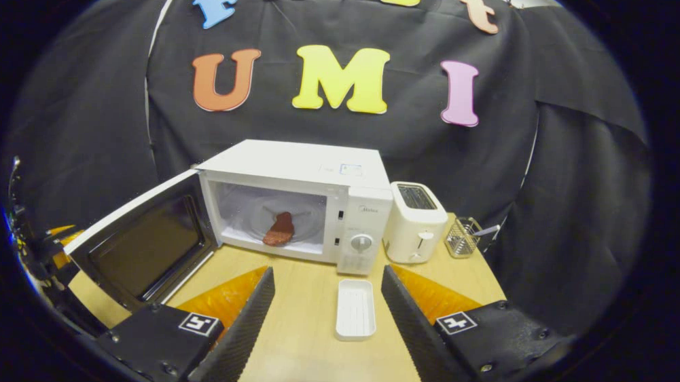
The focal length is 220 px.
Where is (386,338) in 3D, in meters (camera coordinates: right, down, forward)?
(0.097, 0.320, 0.317)

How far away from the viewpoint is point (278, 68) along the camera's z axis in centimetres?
69.9

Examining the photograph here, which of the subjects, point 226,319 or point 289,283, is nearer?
point 226,319

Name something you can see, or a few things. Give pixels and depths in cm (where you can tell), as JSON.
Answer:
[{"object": "wire basket", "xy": [461, 236]}, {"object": "empty white rectangular tray", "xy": [356, 307], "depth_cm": 37.7}, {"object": "white microwave", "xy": [297, 169], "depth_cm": 43.7}, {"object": "wooden table", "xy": [303, 350]}, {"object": "white toaster", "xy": [416, 229], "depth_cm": 47.3}]

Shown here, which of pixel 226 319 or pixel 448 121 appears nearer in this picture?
pixel 226 319

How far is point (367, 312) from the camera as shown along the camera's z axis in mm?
363

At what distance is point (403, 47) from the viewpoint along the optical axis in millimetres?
662

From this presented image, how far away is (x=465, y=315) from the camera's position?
7.0 centimetres

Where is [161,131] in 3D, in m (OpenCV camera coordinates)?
(-0.889, -0.336, 0.776)

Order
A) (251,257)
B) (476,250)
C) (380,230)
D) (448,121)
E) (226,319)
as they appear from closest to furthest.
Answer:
(226,319) < (380,230) < (251,257) < (476,250) < (448,121)

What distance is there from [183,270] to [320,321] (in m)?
0.326

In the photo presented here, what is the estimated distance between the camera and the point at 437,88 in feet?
2.343

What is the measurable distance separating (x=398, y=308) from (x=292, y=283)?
392 mm

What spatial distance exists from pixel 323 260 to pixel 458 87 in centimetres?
86.7

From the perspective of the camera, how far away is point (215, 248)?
0.480m

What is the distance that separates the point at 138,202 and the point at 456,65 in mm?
1102

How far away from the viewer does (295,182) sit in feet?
1.300

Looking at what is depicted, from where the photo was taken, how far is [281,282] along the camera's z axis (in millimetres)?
434
